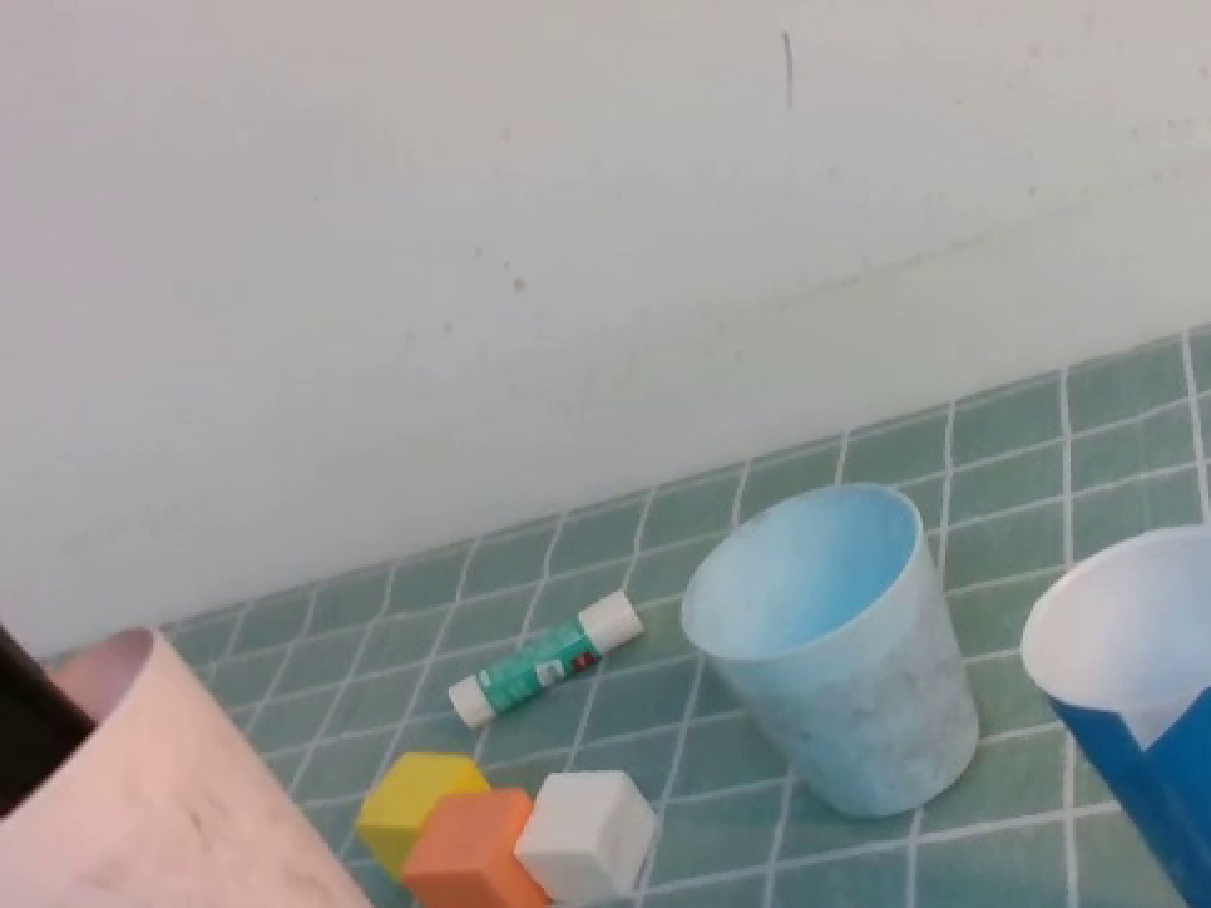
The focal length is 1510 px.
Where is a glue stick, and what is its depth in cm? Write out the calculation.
Pixel: (545, 655)
Edge pixels: (457, 714), (634, 611)
Span in the image = sqrt((634 - 457)^2 + (714 - 611)^2) = 205 px
Real span ≈ 8.7 cm
Distance from the camera = focal length * real span / span in the image = 1510 * 8.7 / 205 = 64.1 cm
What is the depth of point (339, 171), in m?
0.64
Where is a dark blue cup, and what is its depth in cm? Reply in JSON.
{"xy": [1199, 728], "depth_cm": 29.9}
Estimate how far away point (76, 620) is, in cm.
86.4
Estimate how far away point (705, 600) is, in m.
0.49
